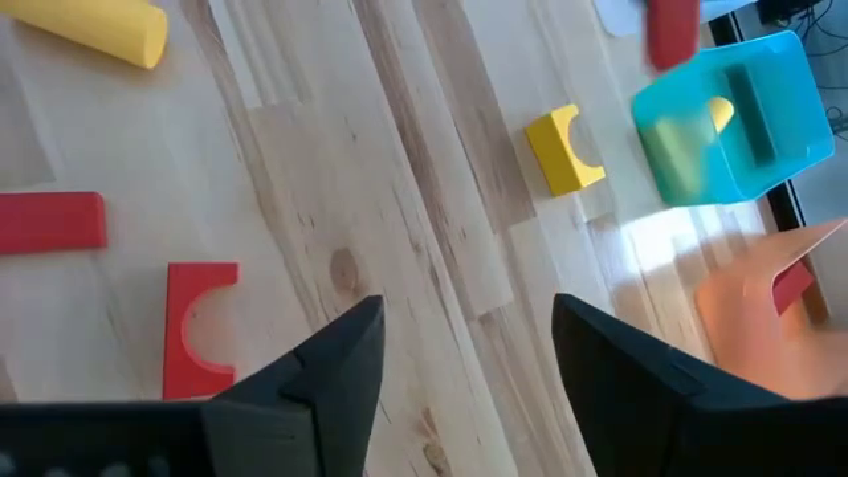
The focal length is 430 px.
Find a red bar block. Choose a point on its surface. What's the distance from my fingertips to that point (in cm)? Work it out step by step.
Where the fingertips would meet: pixel (475, 314), depth ≈ 10.9 cm
Red bar block: pixel (51, 220), depth ≈ 18.6 cm
Ahead = object depth - fingertip depth = 18.6 - 10.9 = 7.7 cm
Right of the fingertips ≈ -17.8 cm
Down from the fingertips ≈ -2.7 cm
Straight-line distance = √(ahead² + right² + down²) = √(7.7² + (-17.8)² + (-2.7)²) = 19.6 cm
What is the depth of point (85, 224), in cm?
19.1
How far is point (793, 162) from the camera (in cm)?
42.0
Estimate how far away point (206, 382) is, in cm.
19.5
